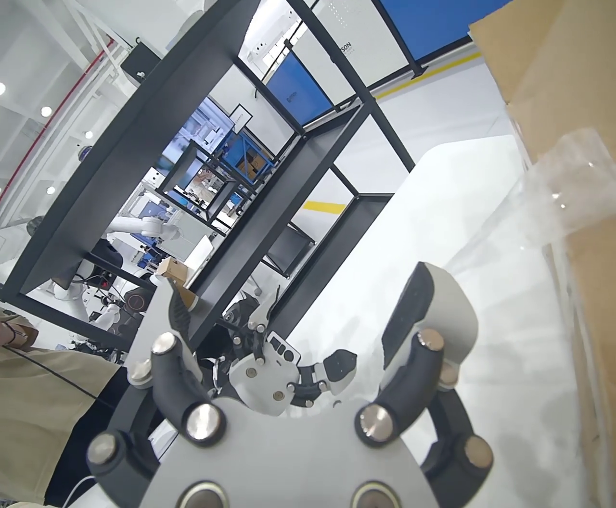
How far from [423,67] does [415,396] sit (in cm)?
278.4

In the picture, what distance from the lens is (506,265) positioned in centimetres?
25.0

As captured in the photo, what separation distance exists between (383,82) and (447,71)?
0.780m

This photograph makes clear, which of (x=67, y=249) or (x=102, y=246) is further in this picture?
(x=102, y=246)

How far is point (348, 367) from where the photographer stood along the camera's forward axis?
10.15 inches

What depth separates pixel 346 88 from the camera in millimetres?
2732

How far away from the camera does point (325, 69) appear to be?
8.770 ft

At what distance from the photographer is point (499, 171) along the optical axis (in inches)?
12.45

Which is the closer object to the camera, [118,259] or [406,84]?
[118,259]

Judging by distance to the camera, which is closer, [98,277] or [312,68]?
[98,277]

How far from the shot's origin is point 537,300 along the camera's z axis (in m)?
0.213

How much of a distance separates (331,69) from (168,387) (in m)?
3.402

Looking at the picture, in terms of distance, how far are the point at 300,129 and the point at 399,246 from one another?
26.75 inches

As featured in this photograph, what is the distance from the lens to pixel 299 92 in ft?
10.848

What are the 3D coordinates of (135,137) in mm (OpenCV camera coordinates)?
(-319, -221, 427)

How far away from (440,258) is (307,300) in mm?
555

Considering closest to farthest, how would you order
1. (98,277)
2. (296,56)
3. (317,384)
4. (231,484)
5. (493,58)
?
(231,484), (493,58), (317,384), (98,277), (296,56)

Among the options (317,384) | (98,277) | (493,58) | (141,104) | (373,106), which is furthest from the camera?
(98,277)

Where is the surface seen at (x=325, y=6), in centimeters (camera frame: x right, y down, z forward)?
(23.3, -237.0, 203.1)

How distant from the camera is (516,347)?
0.208 metres

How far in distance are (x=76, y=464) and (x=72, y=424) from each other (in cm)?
8.1

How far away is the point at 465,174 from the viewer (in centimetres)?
35.8

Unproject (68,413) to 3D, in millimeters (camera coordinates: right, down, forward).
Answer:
(-505, 348, 460)
